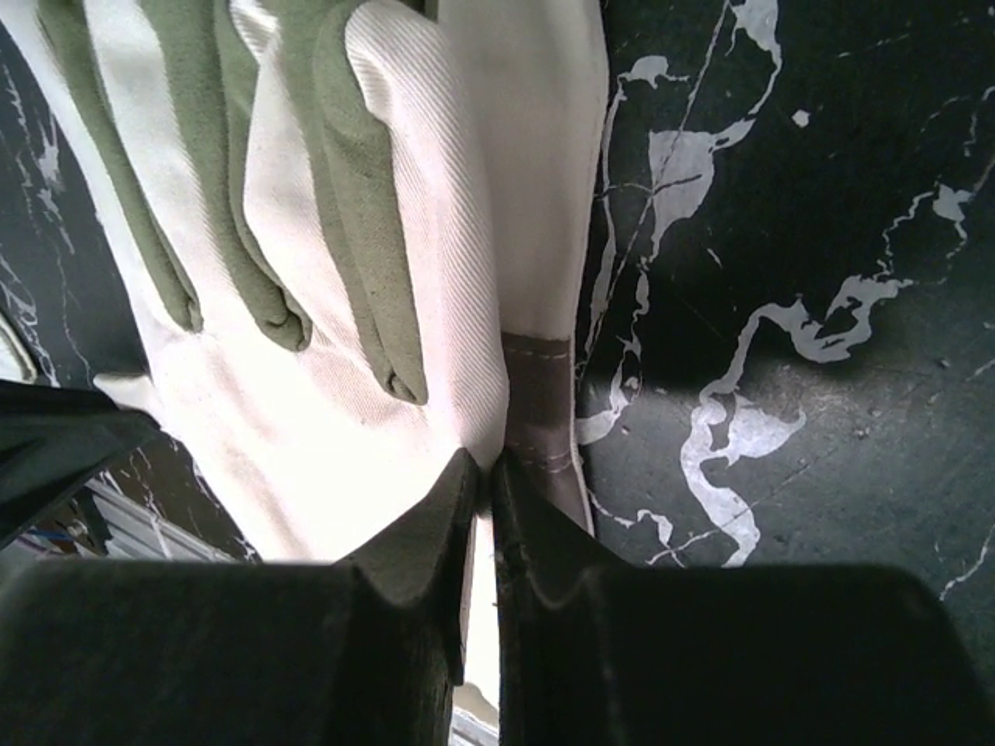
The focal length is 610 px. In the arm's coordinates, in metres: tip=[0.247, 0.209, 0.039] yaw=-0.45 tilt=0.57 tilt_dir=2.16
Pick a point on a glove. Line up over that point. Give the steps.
Glove: at (192, 131)
Spot straight below the gripper: (511, 432)
Offset right in the picture: about -0.082 m
Offset up in the picture: about 0.068 m
Picture right, in the arm's axes = (cos(yaw), sin(yaw)) = (cos(-0.45), sin(-0.45)) = (0.900, -0.435)
Picture up, in the arm's axes = (-sin(yaw), cos(yaw)) = (0.435, 0.900)
Move = offset right * picture right + offset up * picture up = -0.082 * (0.900, -0.435) + 0.068 * (0.435, 0.900) = (-0.044, 0.097) m
Goal = tip + move = (0.247, 0.209) + (-0.044, 0.097) = (0.203, 0.306) m
Length of the move = sqrt((-0.044)^2 + 0.097^2) = 0.107 m
Lined up before moving (within 0.02 m)? 0.107 >= 0.02, so no
